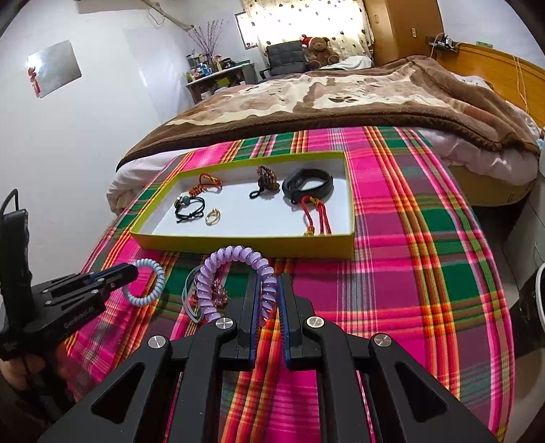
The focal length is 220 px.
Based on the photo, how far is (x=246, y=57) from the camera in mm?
2108

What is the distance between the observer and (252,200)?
287 millimetres

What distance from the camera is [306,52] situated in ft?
6.116

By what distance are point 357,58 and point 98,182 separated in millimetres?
2684

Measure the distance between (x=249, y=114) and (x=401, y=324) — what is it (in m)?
0.875

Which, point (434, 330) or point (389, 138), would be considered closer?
point (434, 330)

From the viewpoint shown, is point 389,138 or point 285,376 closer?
point 285,376

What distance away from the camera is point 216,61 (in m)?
2.086

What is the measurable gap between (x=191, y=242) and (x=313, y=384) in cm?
18.0

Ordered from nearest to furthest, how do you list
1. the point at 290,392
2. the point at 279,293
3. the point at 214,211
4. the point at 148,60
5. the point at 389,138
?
the point at 279,293
the point at 290,392
the point at 214,211
the point at 389,138
the point at 148,60

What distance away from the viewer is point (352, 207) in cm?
19.5

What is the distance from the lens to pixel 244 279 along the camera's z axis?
20.3cm

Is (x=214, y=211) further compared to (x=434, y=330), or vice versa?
(x=214, y=211)

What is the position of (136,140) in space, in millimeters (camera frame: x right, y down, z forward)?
(-1125, -687, 1475)

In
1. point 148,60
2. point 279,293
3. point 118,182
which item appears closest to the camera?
point 279,293

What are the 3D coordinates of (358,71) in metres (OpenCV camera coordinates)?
(0.711, -1.224, 1.367)

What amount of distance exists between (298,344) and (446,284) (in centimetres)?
16.2

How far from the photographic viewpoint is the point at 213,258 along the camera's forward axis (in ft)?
0.447

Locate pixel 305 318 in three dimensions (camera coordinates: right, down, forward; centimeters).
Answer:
(1.3, 3.8, 7.8)

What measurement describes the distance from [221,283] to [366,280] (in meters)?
0.136

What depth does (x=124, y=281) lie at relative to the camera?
0.178 metres

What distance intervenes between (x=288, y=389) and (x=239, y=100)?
125.9cm

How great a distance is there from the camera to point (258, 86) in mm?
1471
